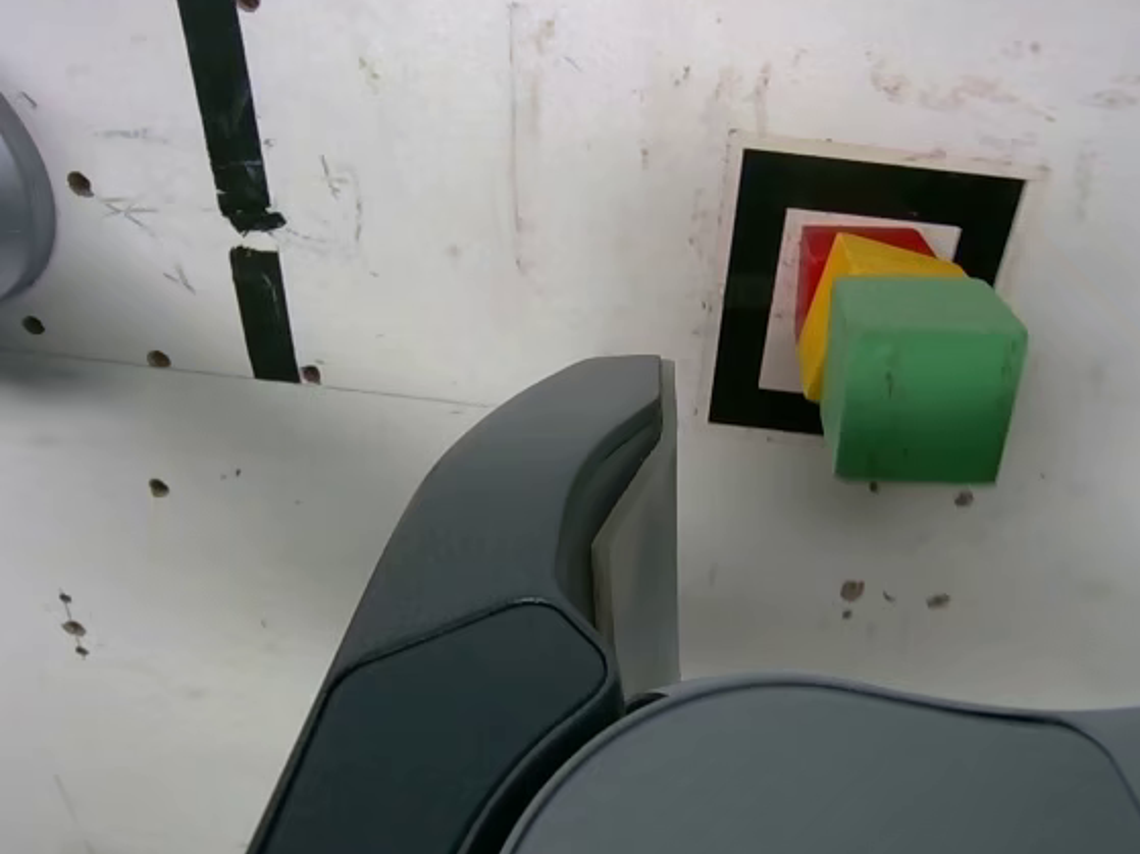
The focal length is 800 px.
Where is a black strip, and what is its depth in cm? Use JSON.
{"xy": [255, 270], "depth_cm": 30.7}
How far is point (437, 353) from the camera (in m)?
0.318
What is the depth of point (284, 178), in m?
0.288
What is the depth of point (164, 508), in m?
0.373
